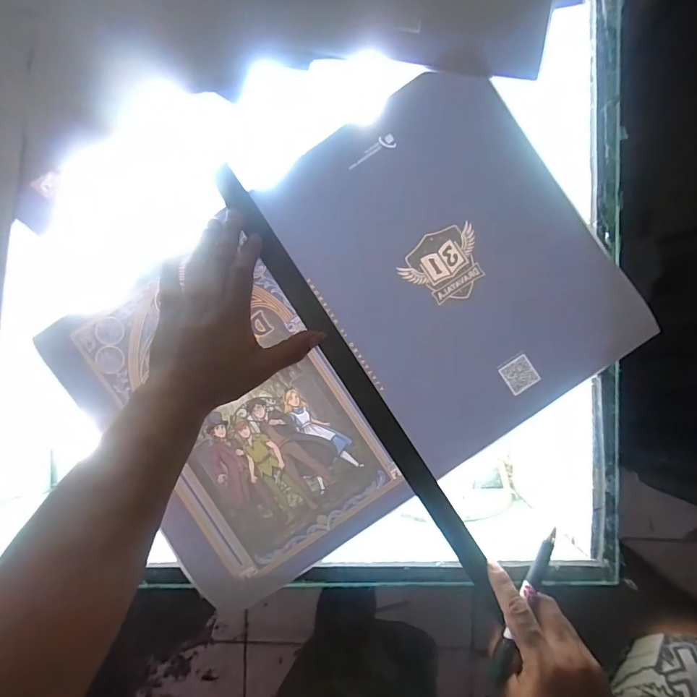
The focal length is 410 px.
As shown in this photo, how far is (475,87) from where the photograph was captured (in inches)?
14.78

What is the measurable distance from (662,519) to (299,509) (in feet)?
3.748

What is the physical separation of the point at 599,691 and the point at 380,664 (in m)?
0.294

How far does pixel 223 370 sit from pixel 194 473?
108 mm

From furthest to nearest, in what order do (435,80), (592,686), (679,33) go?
(679,33)
(435,80)
(592,686)

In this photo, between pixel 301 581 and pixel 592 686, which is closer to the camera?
pixel 592 686

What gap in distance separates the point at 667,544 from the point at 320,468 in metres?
1.196

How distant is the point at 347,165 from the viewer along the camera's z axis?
1.240 ft

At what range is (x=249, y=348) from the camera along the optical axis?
35.6cm

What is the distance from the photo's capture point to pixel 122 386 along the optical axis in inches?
14.88

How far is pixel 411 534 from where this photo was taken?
54.7cm

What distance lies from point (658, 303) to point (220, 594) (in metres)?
1.204

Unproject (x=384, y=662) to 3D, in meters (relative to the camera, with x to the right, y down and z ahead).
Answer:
(0.045, 0.394, 0.520)

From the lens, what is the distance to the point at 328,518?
0.380 meters

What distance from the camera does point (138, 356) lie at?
37.9 centimetres

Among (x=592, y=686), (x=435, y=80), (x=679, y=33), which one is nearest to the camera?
(x=592, y=686)

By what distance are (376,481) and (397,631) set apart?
1.184 ft

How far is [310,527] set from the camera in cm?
38.0

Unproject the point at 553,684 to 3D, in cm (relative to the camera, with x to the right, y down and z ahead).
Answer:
(15.1, 24.7, 30.5)

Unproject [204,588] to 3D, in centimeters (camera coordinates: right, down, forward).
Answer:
(-13.2, 22.0, 38.0)

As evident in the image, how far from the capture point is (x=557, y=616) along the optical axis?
0.342 m

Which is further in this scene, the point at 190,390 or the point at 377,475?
the point at 377,475

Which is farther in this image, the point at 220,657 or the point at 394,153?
the point at 220,657
